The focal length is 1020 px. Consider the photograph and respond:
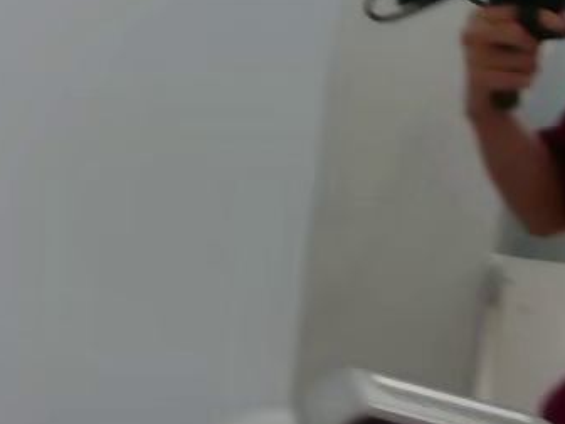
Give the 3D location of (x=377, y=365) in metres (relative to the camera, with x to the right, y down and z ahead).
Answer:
(0.170, 0.276, 1.842)

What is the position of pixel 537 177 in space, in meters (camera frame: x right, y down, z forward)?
(0.260, -0.034, 1.086)

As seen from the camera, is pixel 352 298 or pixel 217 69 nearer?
pixel 217 69

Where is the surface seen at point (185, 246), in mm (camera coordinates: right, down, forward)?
(-74, 27, 788)

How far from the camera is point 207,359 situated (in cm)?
78.7

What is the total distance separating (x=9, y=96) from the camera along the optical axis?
78.5 cm

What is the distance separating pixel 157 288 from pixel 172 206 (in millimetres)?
65

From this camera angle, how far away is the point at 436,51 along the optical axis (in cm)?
182.7

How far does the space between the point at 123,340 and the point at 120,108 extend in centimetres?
18.0

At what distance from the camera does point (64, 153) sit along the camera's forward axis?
78.6 cm

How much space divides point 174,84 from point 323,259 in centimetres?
106.7

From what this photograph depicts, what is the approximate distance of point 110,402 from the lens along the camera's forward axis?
0.79 meters

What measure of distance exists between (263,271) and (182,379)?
10.5 centimetres

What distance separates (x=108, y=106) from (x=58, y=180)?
69 mm

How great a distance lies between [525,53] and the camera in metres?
0.92

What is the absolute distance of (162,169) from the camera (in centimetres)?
78.8

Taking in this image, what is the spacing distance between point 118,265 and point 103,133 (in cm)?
10.2

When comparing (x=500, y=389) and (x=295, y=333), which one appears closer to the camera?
(x=295, y=333)

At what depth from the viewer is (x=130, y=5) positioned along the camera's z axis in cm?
78.8

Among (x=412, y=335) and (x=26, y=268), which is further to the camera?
(x=412, y=335)

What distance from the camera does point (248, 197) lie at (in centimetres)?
79.0
